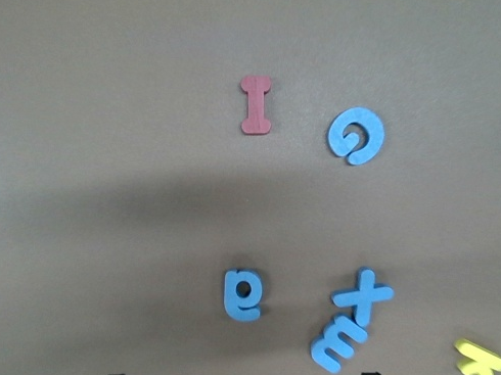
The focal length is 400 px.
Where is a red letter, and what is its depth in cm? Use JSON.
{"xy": [256, 103], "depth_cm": 22.8}
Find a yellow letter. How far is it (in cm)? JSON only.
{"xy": [481, 362], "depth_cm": 25.7}
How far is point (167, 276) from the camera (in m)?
0.26
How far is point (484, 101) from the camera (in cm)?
23.3
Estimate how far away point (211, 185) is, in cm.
24.4
